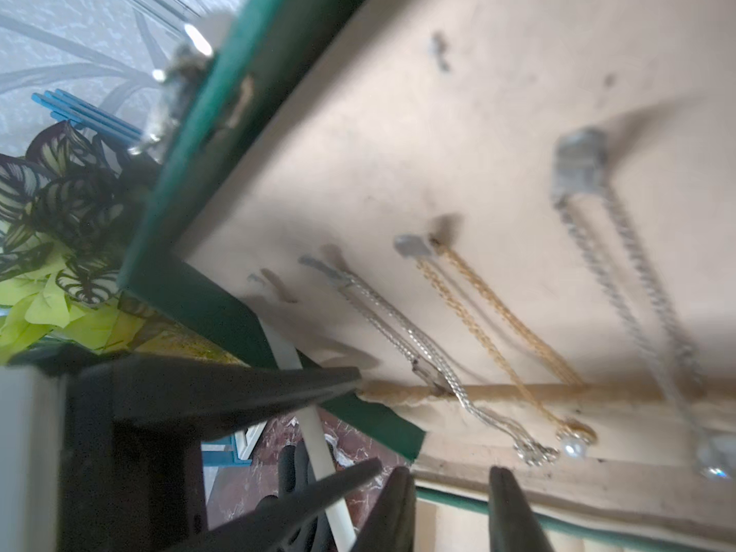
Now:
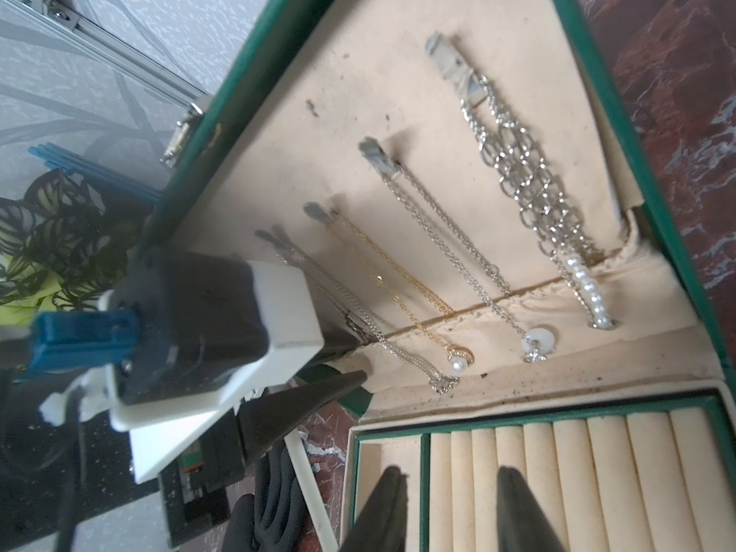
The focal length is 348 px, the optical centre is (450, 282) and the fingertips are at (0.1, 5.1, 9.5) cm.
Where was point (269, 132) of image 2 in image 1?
[344, 99]
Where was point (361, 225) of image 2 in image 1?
[476, 262]
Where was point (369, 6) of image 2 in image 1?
out of view
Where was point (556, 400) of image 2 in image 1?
out of view
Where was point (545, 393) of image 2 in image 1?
[728, 528]
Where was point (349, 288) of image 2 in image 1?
[428, 334]
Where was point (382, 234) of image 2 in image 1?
[509, 276]
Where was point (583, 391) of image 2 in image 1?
out of view
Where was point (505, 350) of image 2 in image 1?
[657, 447]
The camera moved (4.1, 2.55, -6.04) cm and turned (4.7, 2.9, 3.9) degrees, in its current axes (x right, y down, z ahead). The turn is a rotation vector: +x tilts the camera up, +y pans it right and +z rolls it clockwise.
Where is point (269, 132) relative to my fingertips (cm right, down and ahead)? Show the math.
Same point in image 1: (344, 99)
Lens distortion: small
Corrected for the turn = (344, 99) rotated by (-4.7, -2.9, -3.9) degrees = (318, 139)
Disparity in x = 318 - 269 = 49 px
Pixels from centre = 318 - 450 = -132 px
Depth = (focal length * move right - pixels from centre * move ahead) / disparity = (348 * 4.1 - (-132) * (-6.04)) / 49 = (1426.8 - 797.28) / 49 = 629.52 / 49 = 12.8 cm
Right of the camera ≈ -6.6 cm
Down from the camera ≈ -5.2 cm
From the fingertips = (right, down, depth) - fingertips = (-6.6, -5.2, 12.8) - (0.1, 5.1, 9.5) = (-6.7, -10.3, 3.3) cm
Between the fingers? no
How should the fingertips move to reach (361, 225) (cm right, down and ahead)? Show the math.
Same point in image 1: (476, 262)
Lens distortion: small
Corrected for the turn = (476, 262) rotated by (-4.7, -2.9, -3.9) degrees = (458, 289)
Disparity in x = 458 - 361 = 97 px
Pixels from centre = 458 - 450 = 8 px
Depth = (focal length * move right - pixels from centre * move ahead) / disparity = (348 * 4.1 - 8 * (-6.04)) / 97 = (1426.8 - (-48.32)) / 97 = 1475.12 / 97 = 15.2 cm
Right of the camera = (x - centre x) * depth / focal length = (361 - 450) * 15.2 / 348 = -3.9 cm
Down from the camera = (y - centre y) * depth / focal length = (225 - 282) * 15.2 / 348 = -2.5 cm
From the fingertips = (right, down, depth) - fingertips = (-3.9, -2.5, 15.2) - (0.1, 5.1, 9.5) = (-4.0, -7.6, 5.7) cm
Between the fingers? no
